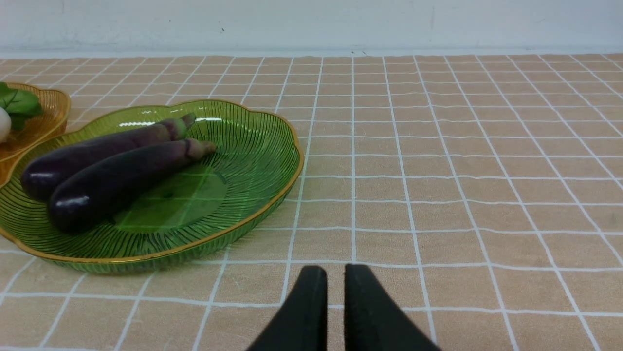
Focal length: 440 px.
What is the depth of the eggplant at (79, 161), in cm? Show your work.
True size ≈ 14.6 cm
Edges: (22, 188), (173, 118)
Size in pixels = √((173 − 22)² + (188 − 118)²) = 166 px
Depth = focal length × true size / size in pixels = 440 × 14.6 / 166 = 38.7 cm
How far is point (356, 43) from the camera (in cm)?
71.0
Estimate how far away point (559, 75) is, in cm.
61.3
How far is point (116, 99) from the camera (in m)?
0.57
